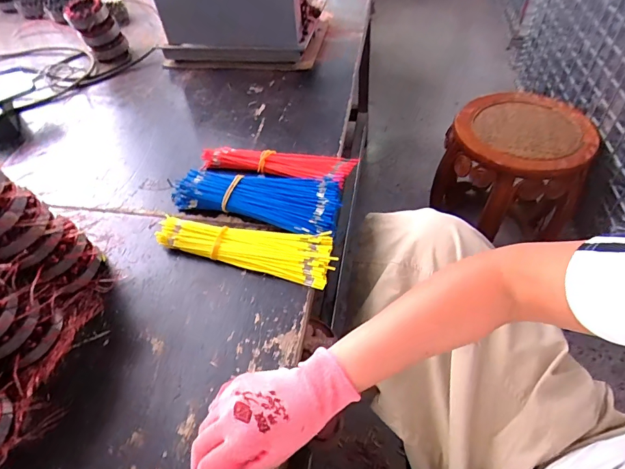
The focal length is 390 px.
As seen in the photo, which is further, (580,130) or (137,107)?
(580,130)

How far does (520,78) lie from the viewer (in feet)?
4.632

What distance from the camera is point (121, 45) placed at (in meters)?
0.919

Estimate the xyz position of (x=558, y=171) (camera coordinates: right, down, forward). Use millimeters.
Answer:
(528, -136, 843)

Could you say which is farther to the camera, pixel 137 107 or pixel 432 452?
pixel 137 107

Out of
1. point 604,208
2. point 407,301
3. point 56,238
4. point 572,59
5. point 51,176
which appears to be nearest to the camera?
point 407,301

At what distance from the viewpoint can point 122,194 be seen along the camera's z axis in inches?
24.45

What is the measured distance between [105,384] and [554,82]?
52.46 inches

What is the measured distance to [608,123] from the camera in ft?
2.891

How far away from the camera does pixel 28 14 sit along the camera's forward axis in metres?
1.113

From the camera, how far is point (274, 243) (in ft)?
1.709

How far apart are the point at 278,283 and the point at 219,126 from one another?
1.238 ft

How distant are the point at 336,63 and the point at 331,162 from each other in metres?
0.354

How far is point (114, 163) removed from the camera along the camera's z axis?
67.7 cm

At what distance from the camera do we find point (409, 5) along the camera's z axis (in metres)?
2.138

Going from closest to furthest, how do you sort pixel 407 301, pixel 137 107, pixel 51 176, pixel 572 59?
1. pixel 407 301
2. pixel 51 176
3. pixel 137 107
4. pixel 572 59

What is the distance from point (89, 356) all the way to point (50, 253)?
132 mm

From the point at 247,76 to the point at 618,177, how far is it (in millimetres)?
827

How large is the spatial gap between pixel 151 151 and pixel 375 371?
1.895 feet

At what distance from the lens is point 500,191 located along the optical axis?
3.180 ft

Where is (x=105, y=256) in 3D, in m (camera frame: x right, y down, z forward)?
(-0.286, 0.030, 0.543)

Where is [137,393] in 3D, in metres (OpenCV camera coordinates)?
(-0.190, 0.172, 0.426)

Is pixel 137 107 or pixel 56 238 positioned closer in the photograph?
pixel 56 238
